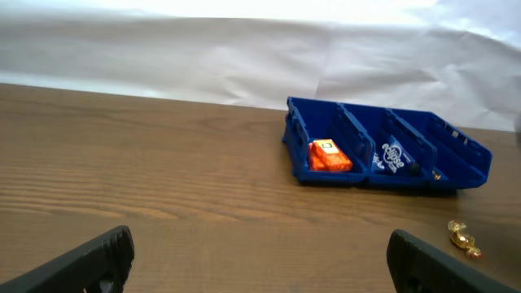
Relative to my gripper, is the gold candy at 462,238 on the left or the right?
right
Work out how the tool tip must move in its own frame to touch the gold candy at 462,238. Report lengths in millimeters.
248 millimetres right, 174 millimetres down and 186 millimetres forward
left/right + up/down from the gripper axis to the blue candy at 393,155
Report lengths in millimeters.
202 millimetres right and 124 millimetres down
